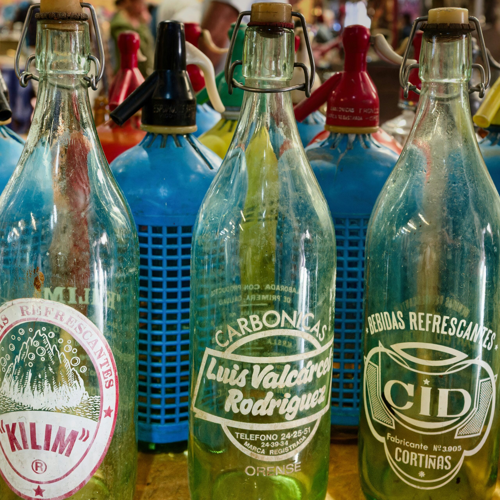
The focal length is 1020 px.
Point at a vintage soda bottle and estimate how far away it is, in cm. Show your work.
Pixel: (167, 225)
Edges: (161, 444), (170, 21)
Size in the image = √((170 − 161)² + (444 − 21)²) = 423 px
Real size ≈ 29.5 cm
Distance from the camera = focal length × real size / size in the image = 1020 × 29.5 / 423 = 71.1 cm
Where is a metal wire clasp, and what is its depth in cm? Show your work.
Pixel: (476, 66)
Edges: (401, 63), (487, 59)
Size in the image = √((487 − 401)² + (63 − 59)²) = 86 px
Real size ≈ 5.5 cm
Distance from the camera = focal length × real size / size in the image = 1020 × 5.5 / 86 = 65.2 cm
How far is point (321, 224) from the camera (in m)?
0.659
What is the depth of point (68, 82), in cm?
62.8
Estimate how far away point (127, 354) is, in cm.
65.6
